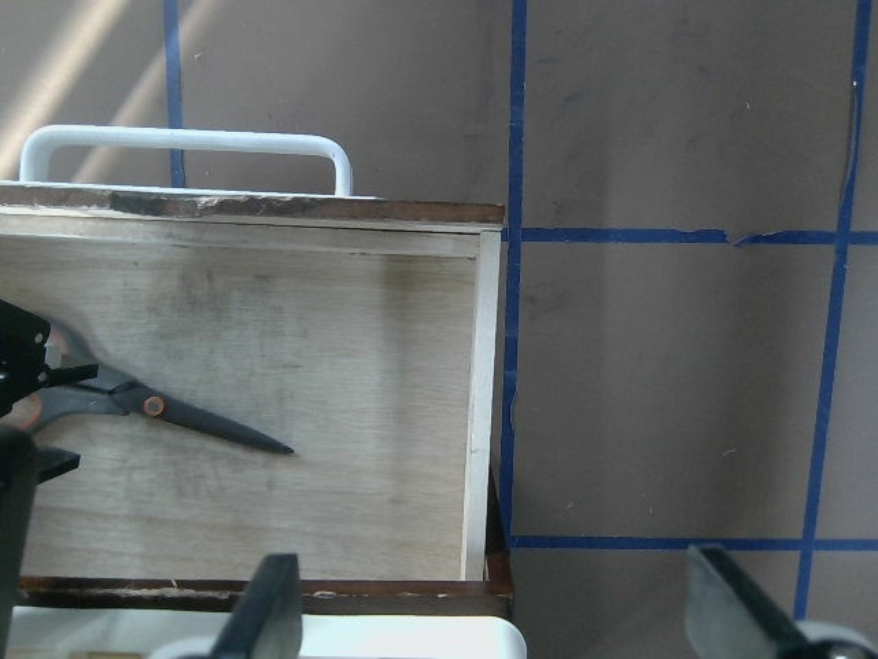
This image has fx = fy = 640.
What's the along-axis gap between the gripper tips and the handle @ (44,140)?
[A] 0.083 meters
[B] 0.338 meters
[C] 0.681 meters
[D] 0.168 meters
D

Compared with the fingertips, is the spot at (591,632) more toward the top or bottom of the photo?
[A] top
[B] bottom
B

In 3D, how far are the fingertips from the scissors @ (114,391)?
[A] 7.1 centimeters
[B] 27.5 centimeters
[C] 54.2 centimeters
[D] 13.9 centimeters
B

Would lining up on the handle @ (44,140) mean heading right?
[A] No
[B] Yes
A

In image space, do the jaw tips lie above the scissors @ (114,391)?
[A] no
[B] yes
A

